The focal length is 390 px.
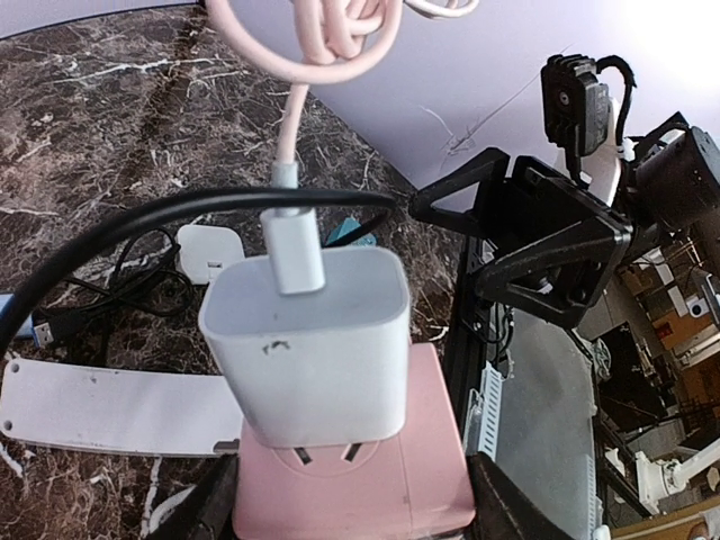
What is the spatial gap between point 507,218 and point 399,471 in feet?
0.703

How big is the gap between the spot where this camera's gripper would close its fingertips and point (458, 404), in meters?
0.403

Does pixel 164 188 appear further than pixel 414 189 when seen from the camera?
No

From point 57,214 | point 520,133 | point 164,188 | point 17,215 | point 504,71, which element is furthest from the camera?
point 520,133

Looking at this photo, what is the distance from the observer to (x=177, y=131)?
39.7 centimetres

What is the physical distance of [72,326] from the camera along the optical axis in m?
0.198

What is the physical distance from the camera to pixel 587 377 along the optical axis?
822 mm

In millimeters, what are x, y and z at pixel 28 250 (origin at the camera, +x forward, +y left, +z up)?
(230, 253, 17)

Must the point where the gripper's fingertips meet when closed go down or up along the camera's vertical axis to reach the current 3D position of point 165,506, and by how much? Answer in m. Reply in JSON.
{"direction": "down", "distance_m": 0.107}

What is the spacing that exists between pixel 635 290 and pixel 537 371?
5.279m

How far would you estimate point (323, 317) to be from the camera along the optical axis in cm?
7.3

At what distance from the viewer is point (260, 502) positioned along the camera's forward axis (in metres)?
0.080

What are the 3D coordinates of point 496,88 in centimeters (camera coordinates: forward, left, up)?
(61.7, -26.8, 33.6)

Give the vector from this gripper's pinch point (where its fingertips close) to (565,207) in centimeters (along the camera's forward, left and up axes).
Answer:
(10.9, -12.4, 9.2)

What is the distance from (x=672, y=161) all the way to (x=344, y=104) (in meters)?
0.630

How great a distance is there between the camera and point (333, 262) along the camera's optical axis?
8.3 centimetres

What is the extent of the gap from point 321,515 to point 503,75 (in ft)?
2.370

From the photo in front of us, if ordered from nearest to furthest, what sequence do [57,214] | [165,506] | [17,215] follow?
[165,506] → [17,215] → [57,214]

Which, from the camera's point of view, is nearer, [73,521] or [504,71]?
[73,521]

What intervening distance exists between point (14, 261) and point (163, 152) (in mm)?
202

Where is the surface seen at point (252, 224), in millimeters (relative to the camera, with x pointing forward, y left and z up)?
(401, 104, 51)

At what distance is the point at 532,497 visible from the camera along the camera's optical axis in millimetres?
455

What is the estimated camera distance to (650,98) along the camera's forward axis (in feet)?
1.693

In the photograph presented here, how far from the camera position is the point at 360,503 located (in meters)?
0.079

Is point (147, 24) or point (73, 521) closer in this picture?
point (73, 521)

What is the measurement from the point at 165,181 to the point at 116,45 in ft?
0.853

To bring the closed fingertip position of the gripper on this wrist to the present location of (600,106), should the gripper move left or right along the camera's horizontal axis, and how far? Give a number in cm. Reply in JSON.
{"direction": "right", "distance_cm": 12.9}
